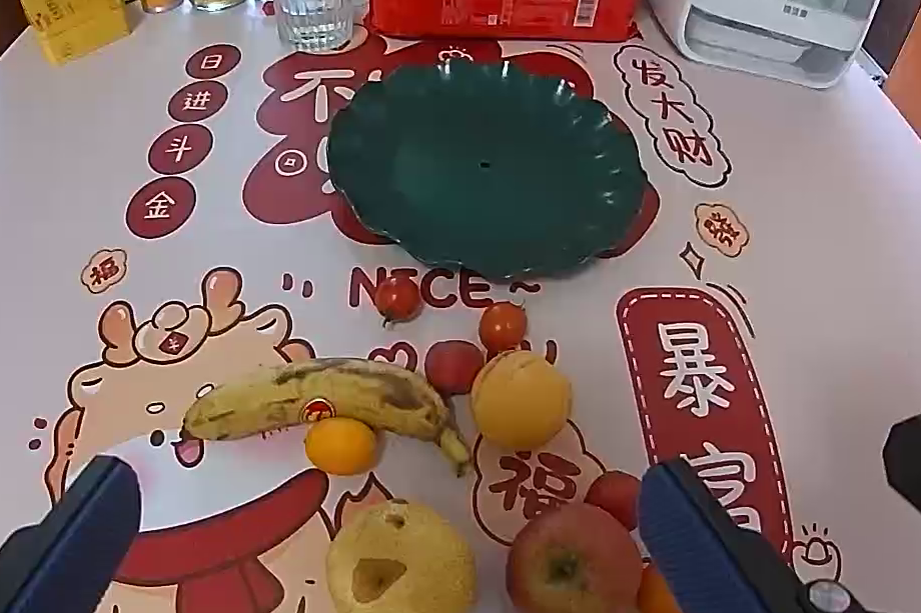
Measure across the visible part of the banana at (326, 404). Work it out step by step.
Actual size ~ 13.0 cm
Edges: (212, 390), (454, 421)
Size in pixels = sqrt((454 - 212)**2 + (421 - 390)**2) = 244 px
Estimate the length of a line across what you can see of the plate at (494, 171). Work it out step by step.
Actual size ~ 23.5 cm
Edges: (330, 132), (641, 201)
Size in pixels = sqrt((641 - 330)**2 + (201 - 132)**2) = 319 px
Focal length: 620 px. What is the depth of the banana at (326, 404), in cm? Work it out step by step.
Depth = focal length * actual size / size in pixels = 620 * 13.0 / 244 = 33.0 cm
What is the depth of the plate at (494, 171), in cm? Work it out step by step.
Depth = focal length * actual size / size in pixels = 620 * 23.5 / 319 = 45.7 cm
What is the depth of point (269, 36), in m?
0.589
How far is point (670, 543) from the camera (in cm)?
9.4
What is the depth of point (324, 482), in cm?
31.9
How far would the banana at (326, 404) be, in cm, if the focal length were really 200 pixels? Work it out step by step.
Depth = focal length * actual size / size in pixels = 200 * 13.0 / 244 = 10.7 cm
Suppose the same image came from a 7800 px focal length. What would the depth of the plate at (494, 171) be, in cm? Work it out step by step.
Depth = focal length * actual size / size in pixels = 7800 * 23.5 / 319 = 574.6 cm
